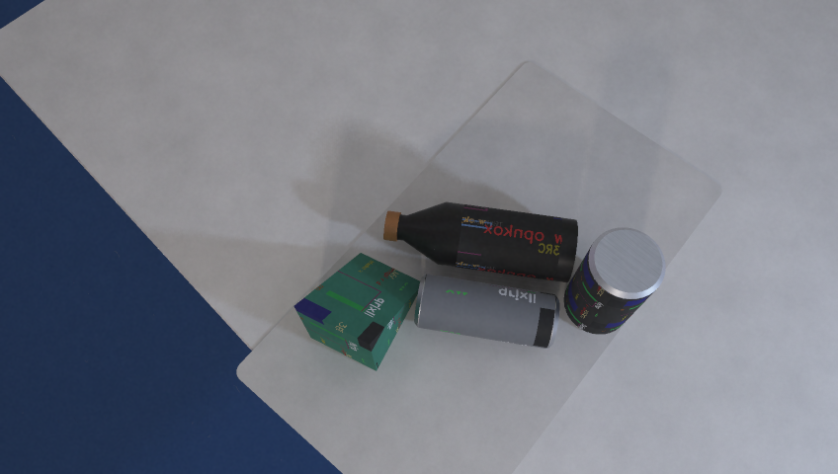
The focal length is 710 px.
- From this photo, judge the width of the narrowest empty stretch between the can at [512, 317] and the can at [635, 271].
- 0.011 metres
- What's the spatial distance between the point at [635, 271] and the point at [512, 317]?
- 0.122 metres
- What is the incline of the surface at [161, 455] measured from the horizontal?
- 0°
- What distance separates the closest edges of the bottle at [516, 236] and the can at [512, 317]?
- 0.014 metres
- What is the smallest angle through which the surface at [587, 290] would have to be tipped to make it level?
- 90°
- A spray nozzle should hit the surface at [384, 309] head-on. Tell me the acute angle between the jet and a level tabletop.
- 44°
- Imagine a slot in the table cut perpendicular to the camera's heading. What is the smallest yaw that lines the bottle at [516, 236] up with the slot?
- 9°
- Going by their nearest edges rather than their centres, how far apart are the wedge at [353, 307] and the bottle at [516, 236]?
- 0.025 metres
